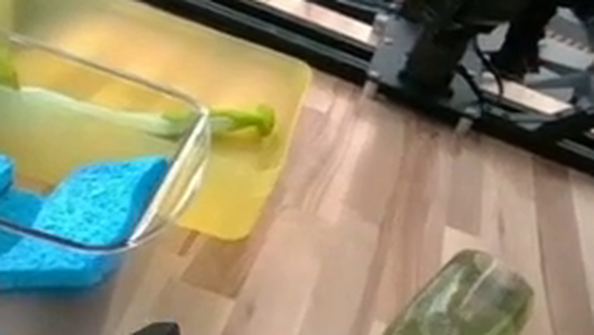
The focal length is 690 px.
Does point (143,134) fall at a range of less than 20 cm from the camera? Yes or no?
No.
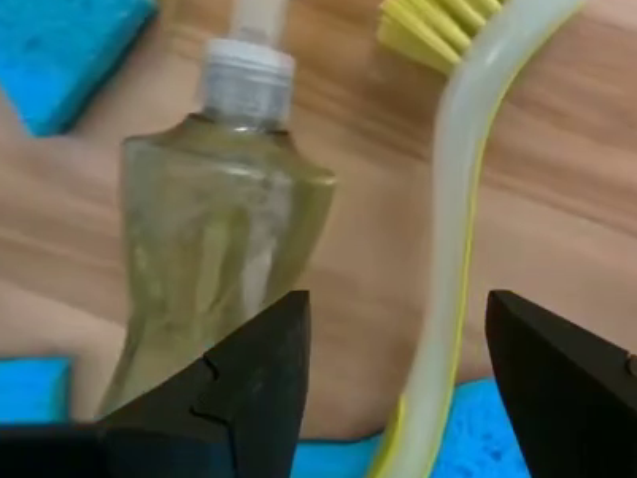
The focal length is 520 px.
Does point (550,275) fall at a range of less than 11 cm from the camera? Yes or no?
No.
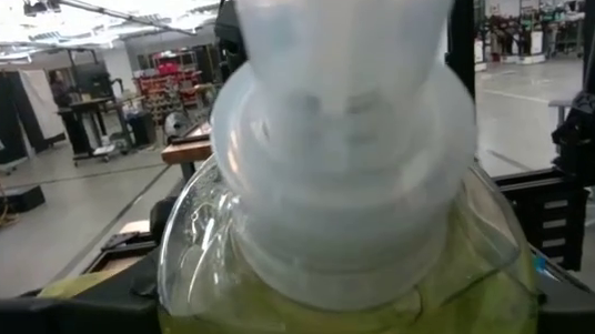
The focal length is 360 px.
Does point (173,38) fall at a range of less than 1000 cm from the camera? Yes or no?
Yes.
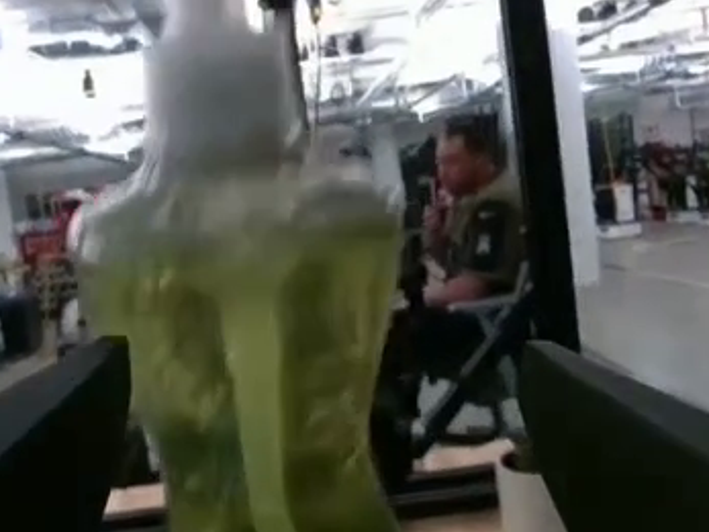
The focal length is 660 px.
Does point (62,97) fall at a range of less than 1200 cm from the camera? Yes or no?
Yes.
